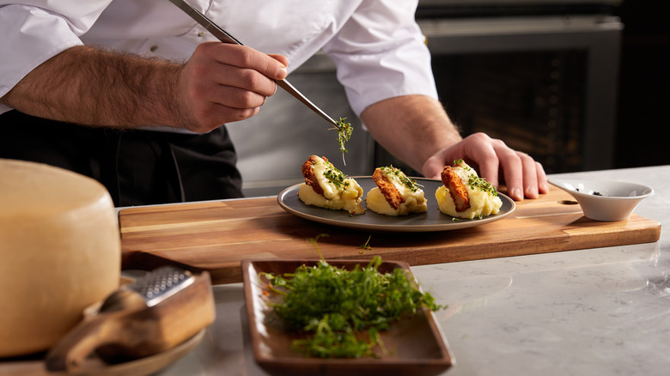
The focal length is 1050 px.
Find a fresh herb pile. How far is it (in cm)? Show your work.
Position in the image: (344, 307)
Edge pixels: (272, 309), (441, 306)
Apparent size = √((441 - 272)² + (309 - 306)²) = 169 px
Physical size ≈ 14.6 cm
Distance from the camera = focal length · physical size / apparent size = 1050 · 14.6 / 169 = 90.7 cm
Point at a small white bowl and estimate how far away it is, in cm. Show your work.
Position in the image: (605, 197)
Edge pixels: (549, 182), (652, 194)
Apparent size = √((652 - 549)² + (194 - 182)²) = 104 px
Physical size ≈ 11.9 cm
Distance from the camera = focal length · physical size / apparent size = 1050 · 11.9 / 104 = 120.1 cm
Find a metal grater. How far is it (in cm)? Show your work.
Position in the image: (161, 284)
Edge pixels: (122, 288), (192, 275)
Apparent size = √((192 - 122)² + (288 - 275)²) = 71 px
Physical size ≈ 5.8 cm
Distance from the camera = focal length · physical size / apparent size = 1050 · 5.8 / 71 = 85.8 cm
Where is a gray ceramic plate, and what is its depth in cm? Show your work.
Position in the image: (388, 221)
Edge pixels: (280, 205), (508, 214)
Apparent size = √((508 - 280)² + (214 - 205)²) = 228 px
Physical size ≈ 25.3 cm
Distance from the camera = focal length · physical size / apparent size = 1050 · 25.3 / 228 = 116.5 cm
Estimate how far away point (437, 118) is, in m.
1.57
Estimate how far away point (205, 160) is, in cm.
157.8
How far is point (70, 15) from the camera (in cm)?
129.1
